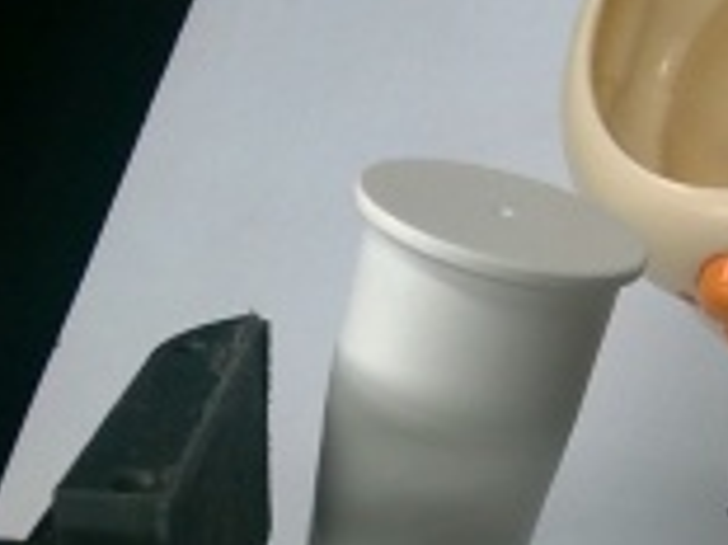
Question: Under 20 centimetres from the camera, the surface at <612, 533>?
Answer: no

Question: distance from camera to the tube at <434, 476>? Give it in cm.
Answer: Its depth is about 9.2 centimetres.

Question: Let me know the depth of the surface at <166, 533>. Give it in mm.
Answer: The surface at <166, 533> sits about 70 millimetres away.

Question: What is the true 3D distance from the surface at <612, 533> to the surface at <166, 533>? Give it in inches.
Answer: It's about 8.0 inches.

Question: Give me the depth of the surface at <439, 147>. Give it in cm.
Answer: Approximately 36.2 centimetres.

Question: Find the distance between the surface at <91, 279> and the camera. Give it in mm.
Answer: It's 505 millimetres away.

